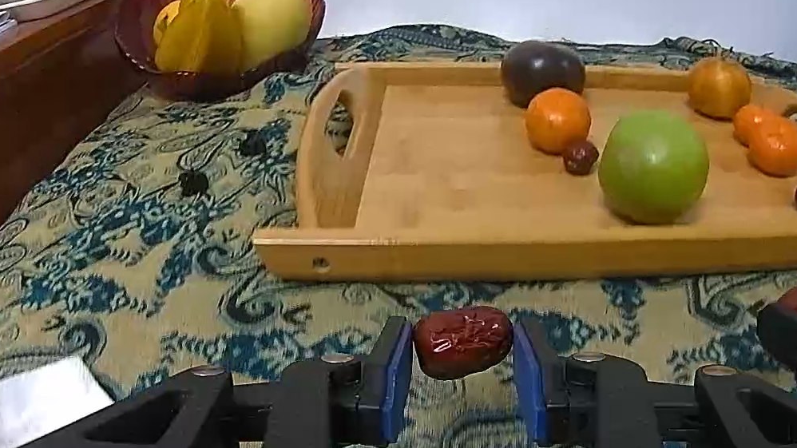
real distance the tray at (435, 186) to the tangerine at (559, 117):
8.9cm
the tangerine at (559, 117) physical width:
4.3cm
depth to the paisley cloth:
28.8cm
